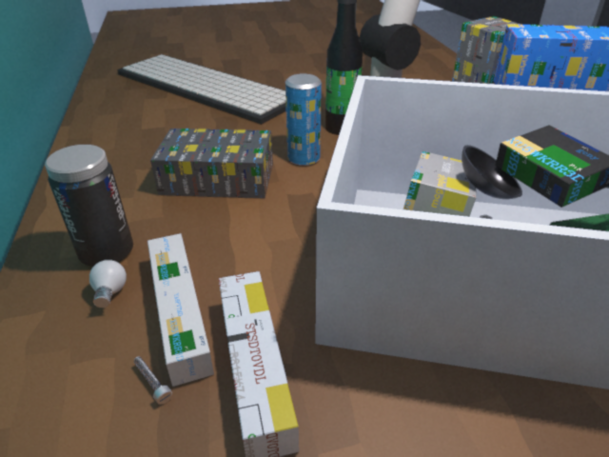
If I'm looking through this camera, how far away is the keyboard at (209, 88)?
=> Approx. 0.997 m.
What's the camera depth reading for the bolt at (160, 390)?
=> Approx. 0.435 m.
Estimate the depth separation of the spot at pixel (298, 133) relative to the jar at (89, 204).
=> Approx. 0.209 m.
